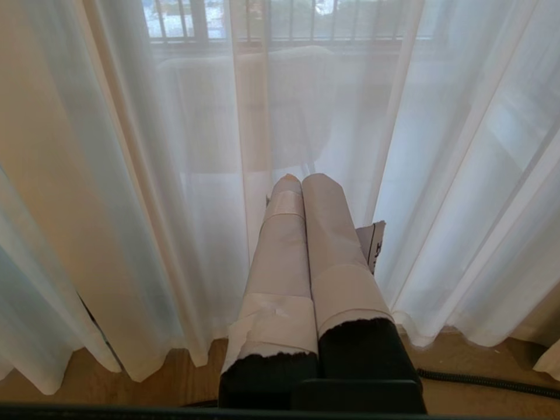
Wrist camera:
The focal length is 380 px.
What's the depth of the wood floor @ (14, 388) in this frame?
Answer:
1138 mm
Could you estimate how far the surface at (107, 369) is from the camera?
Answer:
1193 mm
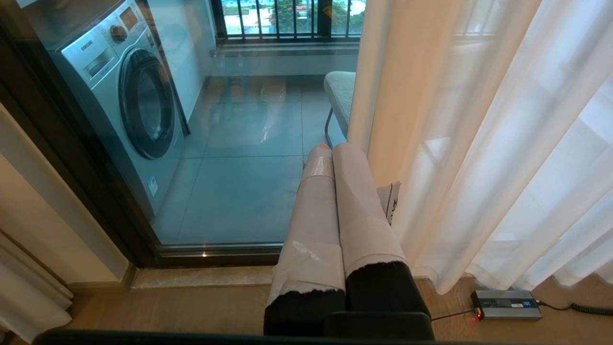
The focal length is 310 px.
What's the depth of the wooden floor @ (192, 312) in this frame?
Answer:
1192 mm
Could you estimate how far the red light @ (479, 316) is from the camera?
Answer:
1182 mm
